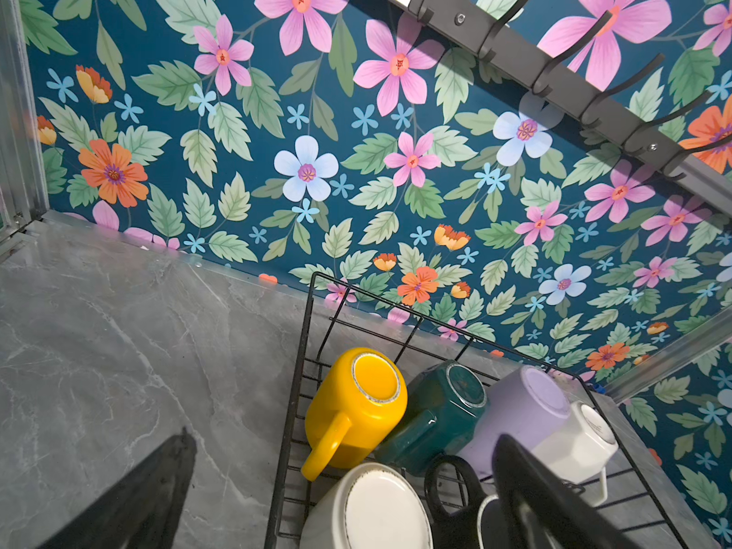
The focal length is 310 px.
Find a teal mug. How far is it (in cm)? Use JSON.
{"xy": [447, 403], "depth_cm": 29.9}
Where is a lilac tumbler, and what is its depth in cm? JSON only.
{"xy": [530, 408], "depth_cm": 32.1}
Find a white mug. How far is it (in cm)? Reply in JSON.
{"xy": [368, 513], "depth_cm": 22.4}
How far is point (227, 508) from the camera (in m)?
0.28
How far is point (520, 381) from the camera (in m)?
0.33
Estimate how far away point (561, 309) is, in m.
0.60
